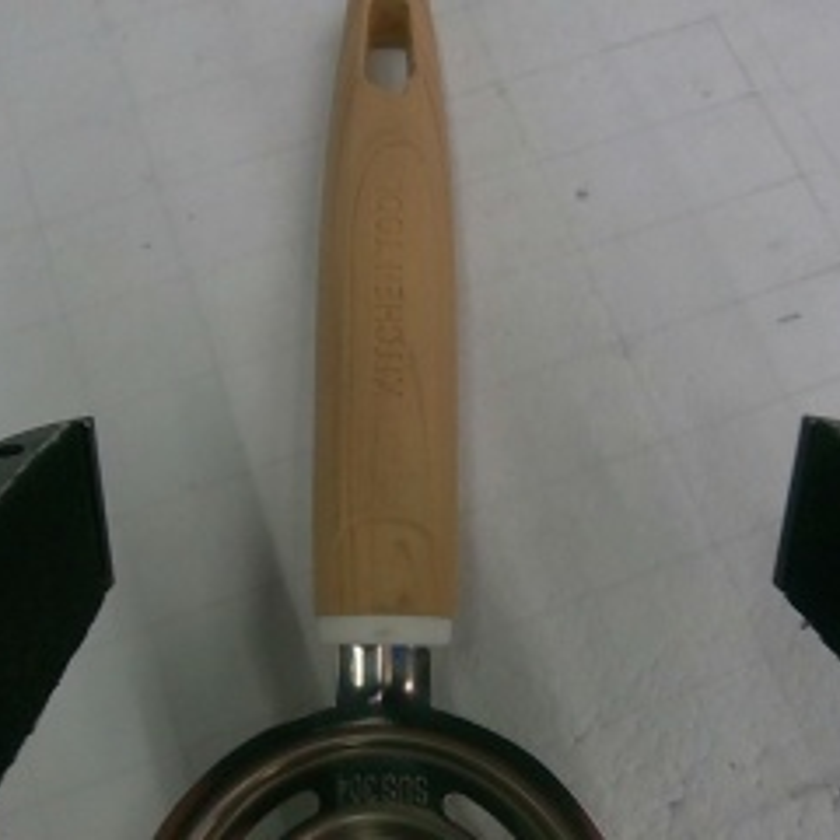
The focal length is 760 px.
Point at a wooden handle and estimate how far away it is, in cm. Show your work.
Pixel: (390, 323)
Opposite edges: (320, 322), (453, 322)
Size in the image = 453 − 320 = 133 px
Real size ≈ 2.1 cm
Depth = focal length × real size ÷ size in the image = 760 × 2.1 ÷ 133 = 12.0 cm
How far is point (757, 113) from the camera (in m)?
0.151
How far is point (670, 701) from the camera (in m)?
0.123
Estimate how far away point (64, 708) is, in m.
0.123
